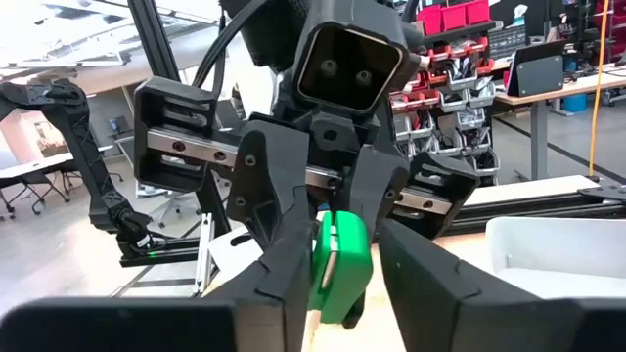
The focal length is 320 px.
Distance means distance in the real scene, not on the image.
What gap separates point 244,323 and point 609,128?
4307 mm

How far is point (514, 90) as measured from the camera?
1.896m

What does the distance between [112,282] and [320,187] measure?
2.849 meters

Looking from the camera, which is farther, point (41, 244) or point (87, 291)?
point (41, 244)

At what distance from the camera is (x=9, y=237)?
4145mm

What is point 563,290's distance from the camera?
39.1cm

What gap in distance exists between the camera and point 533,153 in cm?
229.5

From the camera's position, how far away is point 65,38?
432.3 centimetres

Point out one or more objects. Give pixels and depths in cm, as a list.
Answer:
- small green stapler (342, 269): 10.2 cm

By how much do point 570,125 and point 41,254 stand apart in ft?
19.215

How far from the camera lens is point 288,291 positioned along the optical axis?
0.199 feet

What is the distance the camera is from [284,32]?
0.662 feet

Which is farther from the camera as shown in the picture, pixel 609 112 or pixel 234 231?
pixel 609 112

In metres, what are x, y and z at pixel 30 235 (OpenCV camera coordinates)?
(-3.649, 0.730, 4.051)

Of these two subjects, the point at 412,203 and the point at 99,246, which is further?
the point at 99,246

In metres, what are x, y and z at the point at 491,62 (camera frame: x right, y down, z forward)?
(1.119, -0.735, 1.990)

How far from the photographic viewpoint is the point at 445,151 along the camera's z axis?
2075 mm

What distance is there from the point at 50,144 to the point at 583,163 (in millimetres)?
6919
